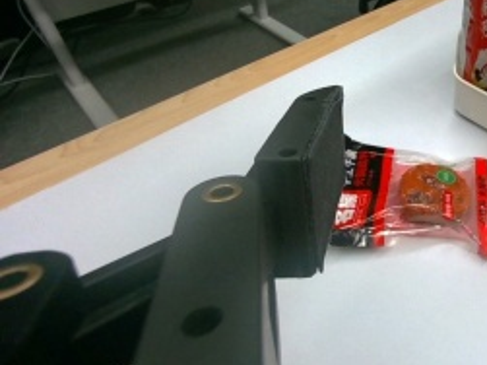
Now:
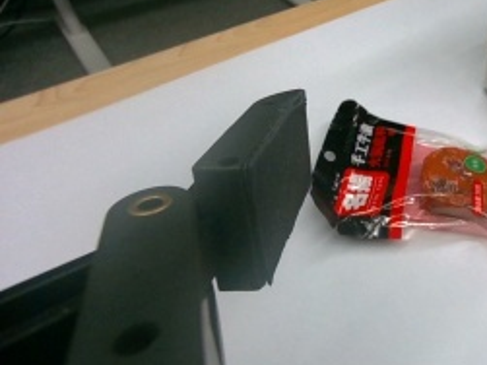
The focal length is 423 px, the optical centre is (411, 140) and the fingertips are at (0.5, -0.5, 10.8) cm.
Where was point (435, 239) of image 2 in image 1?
[415, 244]
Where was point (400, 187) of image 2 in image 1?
[381, 201]
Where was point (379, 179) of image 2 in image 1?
[363, 196]
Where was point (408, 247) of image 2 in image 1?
[391, 252]
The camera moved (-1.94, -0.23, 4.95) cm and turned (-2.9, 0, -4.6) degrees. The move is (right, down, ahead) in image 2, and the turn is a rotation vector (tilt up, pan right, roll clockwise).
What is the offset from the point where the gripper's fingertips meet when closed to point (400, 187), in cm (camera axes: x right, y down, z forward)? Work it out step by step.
Same point in image 1: (381, 201)
Lens distortion: small
Corrected for the turn = (381, 201) rotated by (2.9, 0, 4.6) degrees = (377, 177)
Disparity in x = 377 - 400 = -23 px
Pixels from centre = 377 - 411 = -34 px
Depth = (focal length * move right - pixels from centre * move ahead) / disparity = (423 * (-1.94) - (-34) * 4.95) / (-23) = (-820.62 - (-168.3)) / (-23) = -652.32 / (-23) = 28.4 cm
Right of the camera = (x - centre x) * depth / focal length = (400 - 411) * 28.4 / 423 = -0.7 cm
Down from the camera = (y - centre y) * depth / focal length = (187 - 140) * 28.4 / 423 = 3.2 cm
From the fingertips = (right, down, depth) - fingertips = (-0.7, 3.2, 28.4) - (0.5, -0.5, 10.8) = (-1.2, 3.7, 17.6) cm
Between the fingers? no
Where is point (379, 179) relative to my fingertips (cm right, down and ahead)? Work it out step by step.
Same point in image 1: (363, 196)
Lens distortion: small
Corrected for the turn = (363, 196) rotated by (2.9, 0, 4.6) degrees = (360, 170)
Disparity in x = 360 - 379 = -19 px
Pixels from centre = 360 - 411 = -51 px
Depth = (focal length * move right - pixels from centre * move ahead) / disparity = (423 * (-1.94) - (-51) * 4.95) / (-19) = (-820.62 - (-252.45)) / (-19) = -568.17 / (-19) = 29.9 cm
Right of the camera = (x - centre x) * depth / focal length = (379 - 411) * 29.9 / 423 = -2.3 cm
Down from the camera = (y - centre y) * depth / focal length = (179 - 140) * 29.9 / 423 = 2.8 cm
From the fingertips = (right, down, depth) - fingertips = (-2.3, 2.8, 29.9) - (0.5, -0.5, 10.8) = (-2.8, 3.3, 19.1) cm
Between the fingers? no
